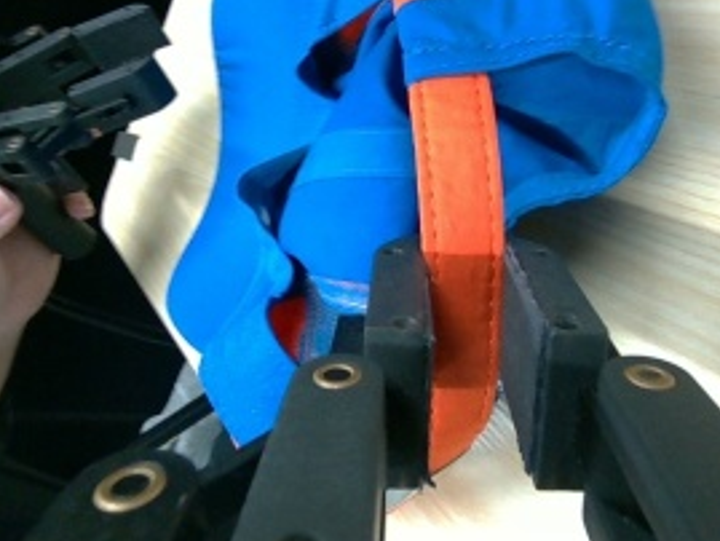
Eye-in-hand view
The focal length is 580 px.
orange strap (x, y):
(x=459, y=156)
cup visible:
no
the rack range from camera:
rack not found
